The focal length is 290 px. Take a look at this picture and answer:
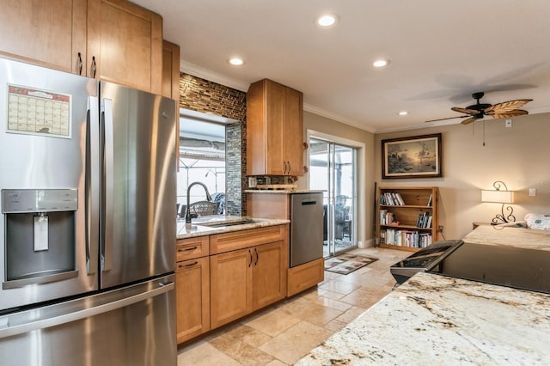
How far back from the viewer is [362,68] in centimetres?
300

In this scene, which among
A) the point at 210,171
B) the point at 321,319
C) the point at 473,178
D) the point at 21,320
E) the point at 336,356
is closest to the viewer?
the point at 336,356

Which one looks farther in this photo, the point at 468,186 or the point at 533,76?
the point at 468,186

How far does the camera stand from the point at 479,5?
1956 millimetres

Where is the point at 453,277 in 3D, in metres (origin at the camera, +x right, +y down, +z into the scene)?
(0.67, 0.36, 1.09)

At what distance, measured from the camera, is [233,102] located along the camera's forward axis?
11.0ft

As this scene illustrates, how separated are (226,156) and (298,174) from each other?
94cm

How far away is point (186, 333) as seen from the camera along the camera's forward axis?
2.21 metres

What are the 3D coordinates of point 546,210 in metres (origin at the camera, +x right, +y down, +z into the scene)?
(4.19, 0.43, 4.47)

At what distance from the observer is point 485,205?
502 cm

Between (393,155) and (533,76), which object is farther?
(393,155)

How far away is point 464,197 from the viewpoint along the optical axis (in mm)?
5258

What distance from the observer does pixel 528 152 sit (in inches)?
184

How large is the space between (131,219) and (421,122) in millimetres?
5491

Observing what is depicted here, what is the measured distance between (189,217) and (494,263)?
2.40 metres

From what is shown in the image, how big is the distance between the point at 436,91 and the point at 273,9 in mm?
2738

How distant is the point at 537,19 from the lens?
6.94 ft

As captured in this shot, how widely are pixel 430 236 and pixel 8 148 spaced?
5.95 metres

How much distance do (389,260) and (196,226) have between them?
11.8 ft

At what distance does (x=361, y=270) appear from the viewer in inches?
173

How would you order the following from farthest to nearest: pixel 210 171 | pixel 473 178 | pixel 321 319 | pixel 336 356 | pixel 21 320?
pixel 473 178 > pixel 210 171 > pixel 321 319 > pixel 21 320 > pixel 336 356

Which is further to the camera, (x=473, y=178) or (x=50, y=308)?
(x=473, y=178)

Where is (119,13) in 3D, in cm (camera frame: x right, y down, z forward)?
(-100, -109, 186)
